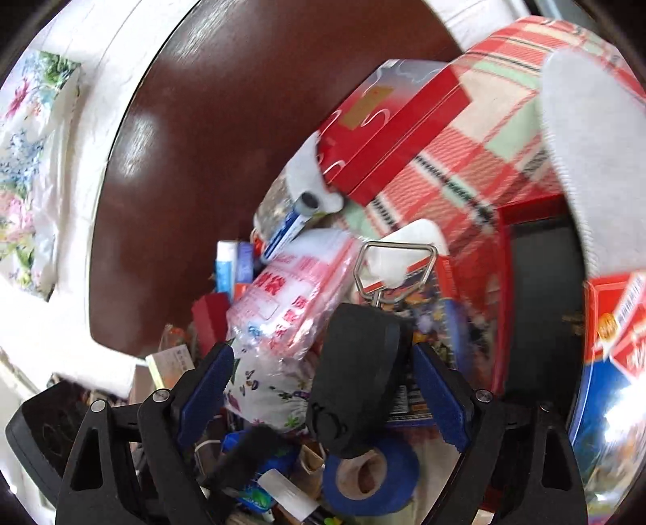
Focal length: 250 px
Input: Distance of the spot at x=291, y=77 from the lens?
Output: I'd estimate 18.4 centimetres.
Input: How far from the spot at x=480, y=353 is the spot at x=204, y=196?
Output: It's about 30.0 centimetres.
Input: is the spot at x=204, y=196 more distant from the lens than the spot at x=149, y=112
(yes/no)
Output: yes
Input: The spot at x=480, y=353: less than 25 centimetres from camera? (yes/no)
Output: yes
